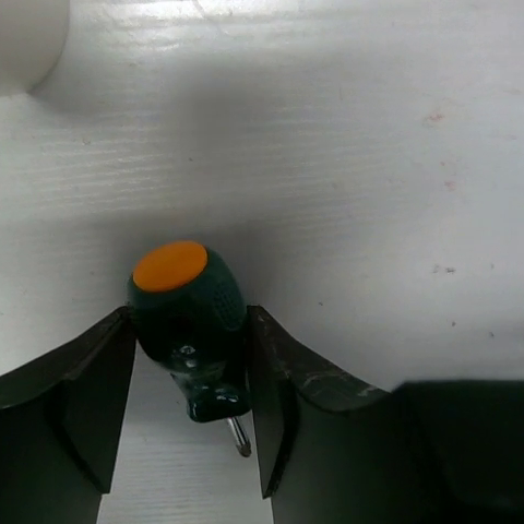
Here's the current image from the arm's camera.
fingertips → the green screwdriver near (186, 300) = 0.033 m.
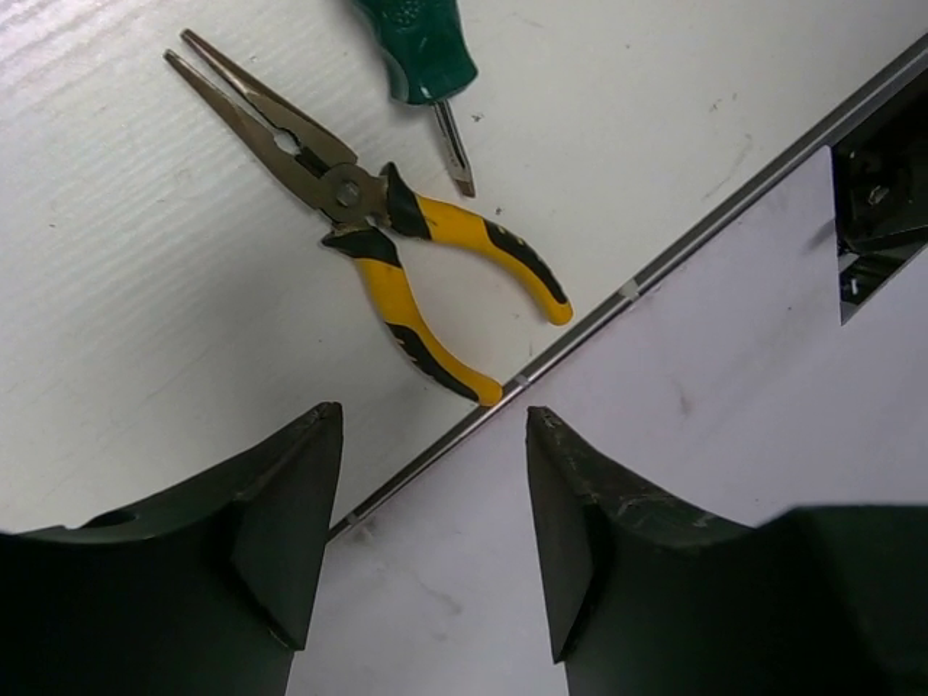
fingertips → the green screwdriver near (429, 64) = 0.102 m.
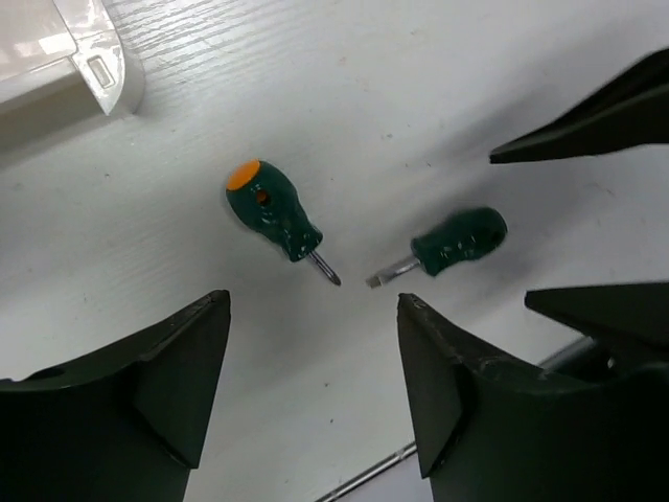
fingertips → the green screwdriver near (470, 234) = 0.154 m.
